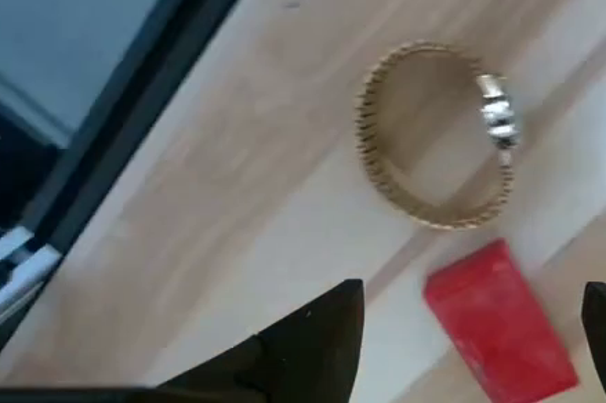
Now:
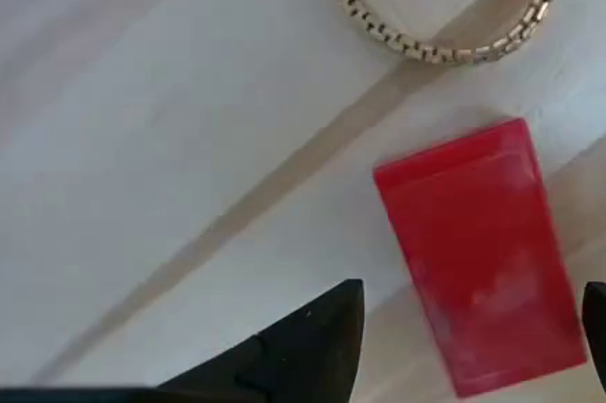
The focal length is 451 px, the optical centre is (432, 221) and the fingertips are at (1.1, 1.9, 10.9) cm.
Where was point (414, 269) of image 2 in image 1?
[457, 343]
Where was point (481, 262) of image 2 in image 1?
[494, 338]
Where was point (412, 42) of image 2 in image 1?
[427, 221]
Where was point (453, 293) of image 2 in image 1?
[481, 357]
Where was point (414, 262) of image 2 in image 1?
[456, 339]
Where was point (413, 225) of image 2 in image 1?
[449, 320]
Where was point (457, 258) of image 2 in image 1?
[479, 337]
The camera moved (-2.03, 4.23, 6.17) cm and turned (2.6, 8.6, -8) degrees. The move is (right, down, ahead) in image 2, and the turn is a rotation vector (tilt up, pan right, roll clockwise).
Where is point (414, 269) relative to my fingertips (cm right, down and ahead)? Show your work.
Same point in image 1: (457, 343)
Lens distortion: small
With the camera's turn undone = (457, 343) rotated by (-2.6, -8.6, 8) degrees = (370, 364)
Shift in y = 364 - 269 = 95 px
Pixels from centre = 364 - 221 = 143 px
Depth = (focal length * move down - pixels from centre * move ahead) / shift = (451 * 4.23 - 143 * 6.17) / 95 = (1907.73 - 882.31) / 95 = 1025.42 / 95 = 10.8 cm
Right of the camera = (x - centre x) * depth / focal length = (414 - 432) * 10.8 / 451 = -0.4 cm
Down from the camera = (y - centre y) * depth / focal length = (269 - 221) * 10.8 / 451 = 1.1 cm
From the fingertips = (right, down, depth) - fingertips = (-0.4, 1.1, 10.8) - (1.1, 1.9, 10.9) = (-1.5, -0.8, -0.1) cm
Is that point where the fingertips would close? yes
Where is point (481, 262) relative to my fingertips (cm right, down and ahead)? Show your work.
Same point in image 1: (494, 338)
Lens distortion: small
With the camera's turn undone = (494, 338) rotated by (-2.6, -8.6, 8) degrees = (408, 362)
Shift in y = 362 - 262 = 100 px
Pixels from centre = 362 - 221 = 141 px
Depth = (focal length * move down - pixels from centre * move ahead) / shift = (451 * 4.23 - 141 * 6.17) / 100 = (1907.73 - 869.97) / 100 = 1037.76 / 100 = 10.4 cm
Right of the camera = (x - centre x) * depth / focal length = (481 - 432) * 10.4 / 451 = 1.1 cm
Down from the camera = (y - centre y) * depth / focal length = (262 - 221) * 10.4 / 451 = 0.9 cm
From the fingertips = (right, down, depth) - fingertips = (1.1, 0.9, 10.4) - (1.1, 1.9, 10.9) = (0.0, -1.0, -0.5) cm
Is that point where the fingertips would close? maybe
